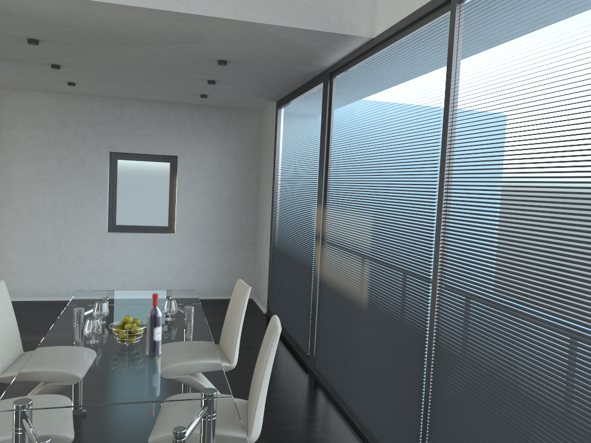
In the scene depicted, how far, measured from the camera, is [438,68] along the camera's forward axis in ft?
8.75

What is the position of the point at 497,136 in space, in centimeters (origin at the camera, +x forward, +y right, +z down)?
(220, 87, -36)

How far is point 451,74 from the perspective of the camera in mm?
2563

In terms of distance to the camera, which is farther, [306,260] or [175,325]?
[306,260]

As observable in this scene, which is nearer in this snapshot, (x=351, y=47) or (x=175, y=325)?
(x=175, y=325)

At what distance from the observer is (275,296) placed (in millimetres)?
6121

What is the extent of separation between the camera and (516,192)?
2.07 m

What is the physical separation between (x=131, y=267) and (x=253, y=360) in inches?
114

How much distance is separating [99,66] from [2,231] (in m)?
2.98

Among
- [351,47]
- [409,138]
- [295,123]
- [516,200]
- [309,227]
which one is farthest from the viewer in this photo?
[295,123]

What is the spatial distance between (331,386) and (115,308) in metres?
1.80

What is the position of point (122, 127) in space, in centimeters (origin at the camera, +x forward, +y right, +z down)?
(681, -230, -125)

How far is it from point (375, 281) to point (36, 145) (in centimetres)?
517

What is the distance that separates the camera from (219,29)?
11.5 ft

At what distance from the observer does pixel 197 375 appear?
7.98 ft

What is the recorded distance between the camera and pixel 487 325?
7.31 feet

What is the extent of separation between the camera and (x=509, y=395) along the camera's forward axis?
6.83 feet

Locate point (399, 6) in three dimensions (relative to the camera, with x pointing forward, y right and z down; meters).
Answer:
(3.15, 0.64, -1.32)

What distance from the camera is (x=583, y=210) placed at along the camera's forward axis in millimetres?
1732

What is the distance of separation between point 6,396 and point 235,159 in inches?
212

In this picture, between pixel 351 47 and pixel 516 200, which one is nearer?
pixel 516 200

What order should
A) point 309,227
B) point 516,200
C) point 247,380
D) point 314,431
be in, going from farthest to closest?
point 309,227
point 247,380
point 314,431
point 516,200

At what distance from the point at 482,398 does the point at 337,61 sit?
2.91 metres
